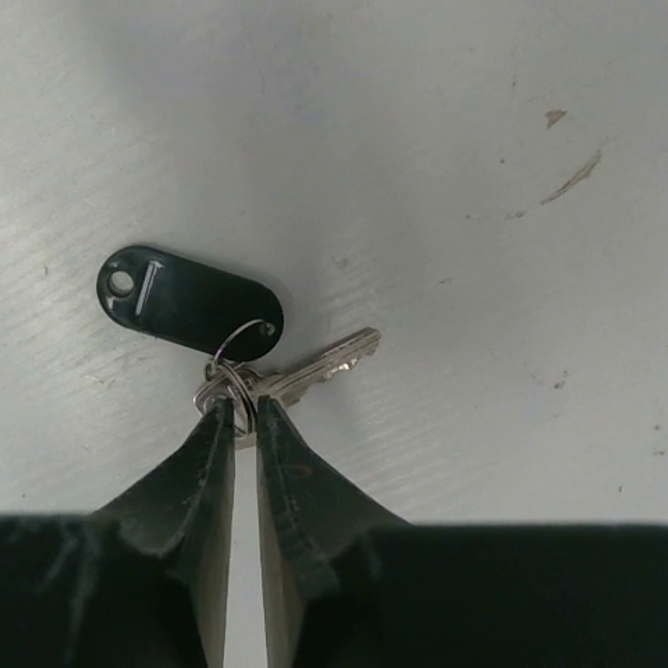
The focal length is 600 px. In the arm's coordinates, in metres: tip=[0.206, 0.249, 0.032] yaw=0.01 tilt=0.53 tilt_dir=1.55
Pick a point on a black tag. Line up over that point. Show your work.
Black tag: pixel (169, 298)
Spot straight below the gripper: (244, 387)
Offset right in the picture: about -0.019 m
Offset up in the picture: about 0.026 m
Picture right, in the arm's axes = (cos(yaw), sin(yaw)) = (cos(0.01), sin(0.01)) = (1.000, 0.010)
Picture up, in the arm's axes = (-sin(yaw), cos(yaw)) = (-0.010, 1.000)
Move = offset right * picture right + offset up * picture up = -0.019 * (1.000, 0.010) + 0.026 * (-0.010, 1.000) = (-0.019, 0.026) m
Target = tip + move = (0.206, 0.249) + (-0.019, 0.026) = (0.187, 0.275) m
Length of the move = sqrt((-0.019)^2 + 0.026^2) = 0.032 m
Lined up before the move (within 0.02 m)? 0.032 >= 0.02, so no
